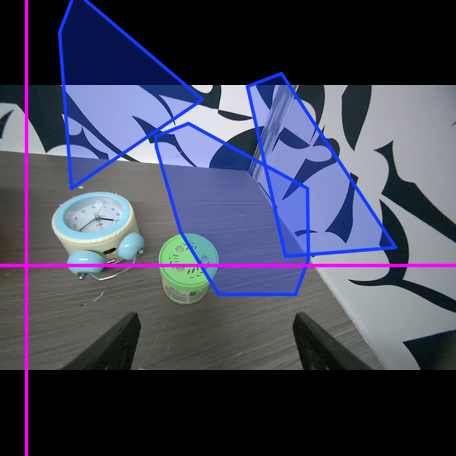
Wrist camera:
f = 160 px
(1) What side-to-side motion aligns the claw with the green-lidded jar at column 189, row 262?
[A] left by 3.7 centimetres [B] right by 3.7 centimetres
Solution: A
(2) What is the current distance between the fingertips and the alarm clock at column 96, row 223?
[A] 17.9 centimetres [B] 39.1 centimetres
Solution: A
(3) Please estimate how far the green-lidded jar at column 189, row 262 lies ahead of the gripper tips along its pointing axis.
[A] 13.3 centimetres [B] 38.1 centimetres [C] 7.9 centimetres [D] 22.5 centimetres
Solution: C
